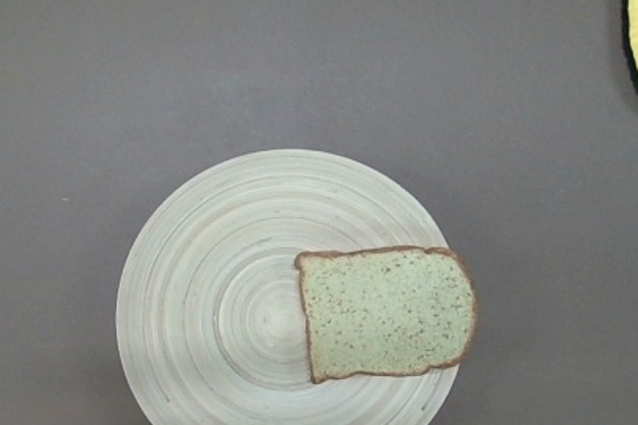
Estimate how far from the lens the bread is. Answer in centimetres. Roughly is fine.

49 cm

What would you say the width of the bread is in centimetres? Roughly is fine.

13 cm

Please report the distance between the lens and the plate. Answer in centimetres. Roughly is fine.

53 cm

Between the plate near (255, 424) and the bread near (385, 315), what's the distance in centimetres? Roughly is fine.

15 cm

